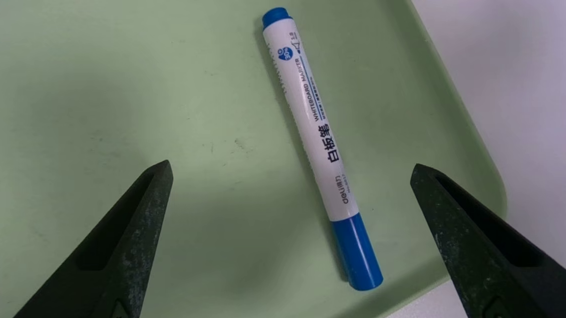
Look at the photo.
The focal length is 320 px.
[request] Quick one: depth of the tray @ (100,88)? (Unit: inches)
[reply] about 6.5 in
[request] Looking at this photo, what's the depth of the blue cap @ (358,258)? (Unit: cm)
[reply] about 16.0 cm
